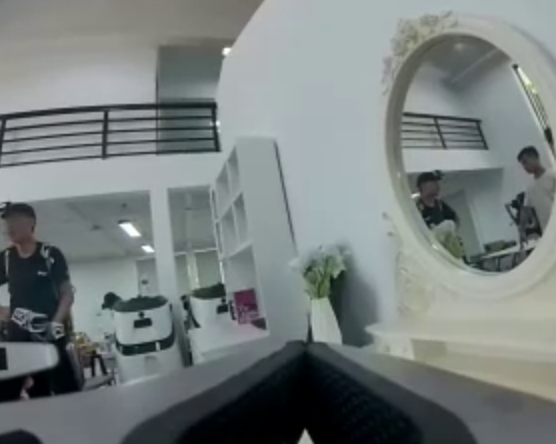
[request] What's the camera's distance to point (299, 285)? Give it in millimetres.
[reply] about 1726 mm
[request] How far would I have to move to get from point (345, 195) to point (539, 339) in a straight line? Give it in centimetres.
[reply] about 83.1 cm
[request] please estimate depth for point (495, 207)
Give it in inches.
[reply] about 21.8 in
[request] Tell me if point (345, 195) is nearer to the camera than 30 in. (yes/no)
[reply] no
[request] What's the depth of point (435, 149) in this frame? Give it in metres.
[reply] about 0.697 m
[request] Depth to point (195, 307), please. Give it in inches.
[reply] about 116.1 in
